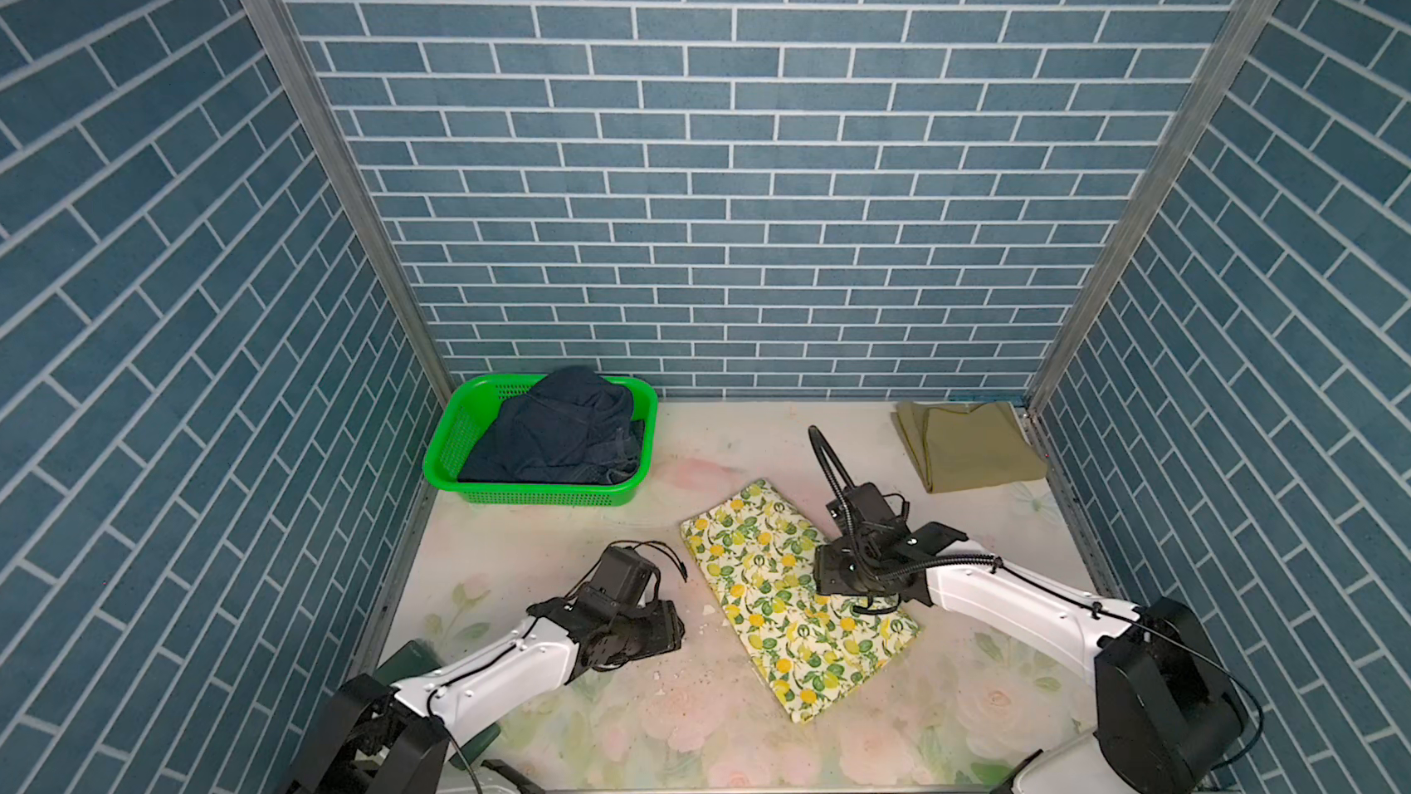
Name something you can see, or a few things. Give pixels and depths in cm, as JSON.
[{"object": "olive green skirt", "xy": [978, 444], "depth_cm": 115.4}, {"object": "dark navy skirt", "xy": [576, 426], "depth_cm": 110.9}, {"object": "green plastic basket", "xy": [466, 404], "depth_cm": 113.0}]
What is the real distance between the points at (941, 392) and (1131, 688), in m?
0.909
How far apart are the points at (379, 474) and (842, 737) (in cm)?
83.7
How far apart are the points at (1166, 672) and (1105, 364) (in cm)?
73.1
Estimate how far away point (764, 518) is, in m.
1.027
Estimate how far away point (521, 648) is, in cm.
56.4
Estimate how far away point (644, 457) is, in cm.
103.3
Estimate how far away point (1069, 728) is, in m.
0.846
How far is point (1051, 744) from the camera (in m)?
0.833
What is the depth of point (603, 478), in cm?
102.1
